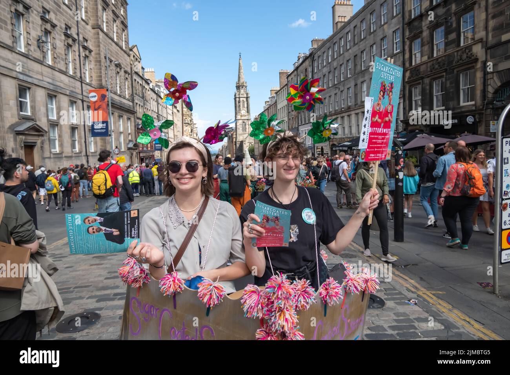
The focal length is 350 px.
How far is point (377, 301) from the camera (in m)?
4.531
